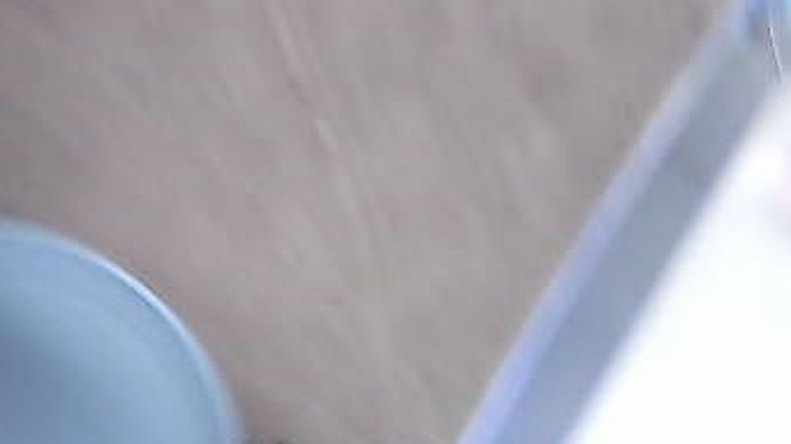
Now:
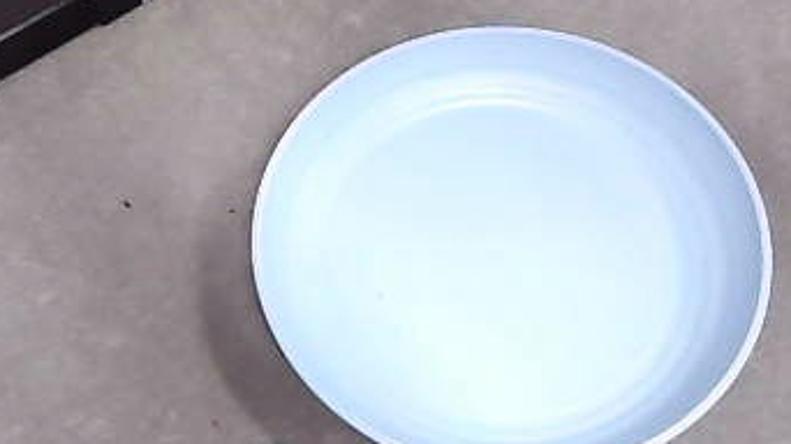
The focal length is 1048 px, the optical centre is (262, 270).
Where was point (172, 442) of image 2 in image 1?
out of view
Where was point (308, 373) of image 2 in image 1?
out of view
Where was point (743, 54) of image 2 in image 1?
[181, 185]
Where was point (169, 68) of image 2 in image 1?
out of view
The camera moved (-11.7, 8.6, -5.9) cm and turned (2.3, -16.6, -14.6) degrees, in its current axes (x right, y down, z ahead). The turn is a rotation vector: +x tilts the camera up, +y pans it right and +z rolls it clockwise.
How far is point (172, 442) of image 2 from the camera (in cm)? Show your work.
Match in image 1: out of view, so can't triangulate
Depth ~ 41.9 cm
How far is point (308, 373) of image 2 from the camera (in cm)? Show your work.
Match in image 1: out of view, so can't triangulate
Depth ~ 40.1 cm
